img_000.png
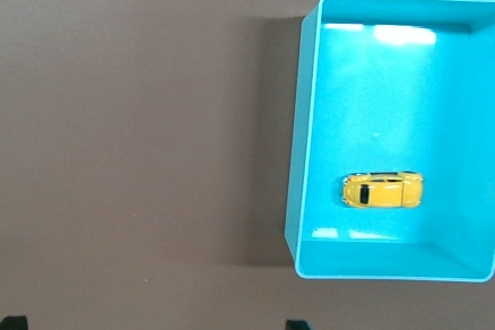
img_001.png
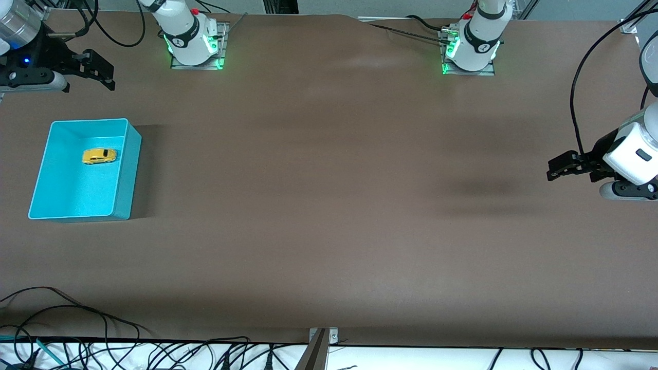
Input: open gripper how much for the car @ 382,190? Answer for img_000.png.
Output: around 4.4 cm
